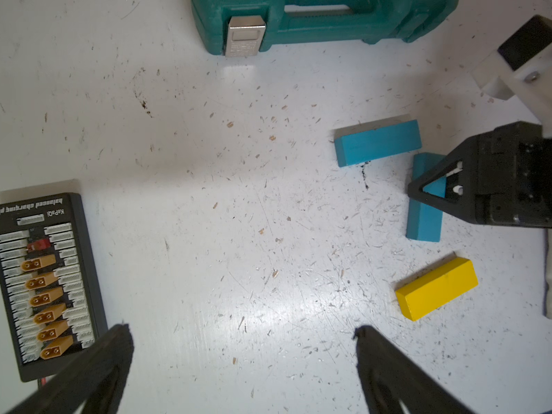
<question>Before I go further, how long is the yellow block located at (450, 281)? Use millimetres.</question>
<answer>97</answer>
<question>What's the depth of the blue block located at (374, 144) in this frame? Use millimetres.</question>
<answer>241</answer>
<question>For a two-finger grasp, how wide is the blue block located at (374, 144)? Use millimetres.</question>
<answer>28</answer>
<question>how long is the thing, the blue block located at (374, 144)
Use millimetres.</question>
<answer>92</answer>
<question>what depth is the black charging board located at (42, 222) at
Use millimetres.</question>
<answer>197</answer>
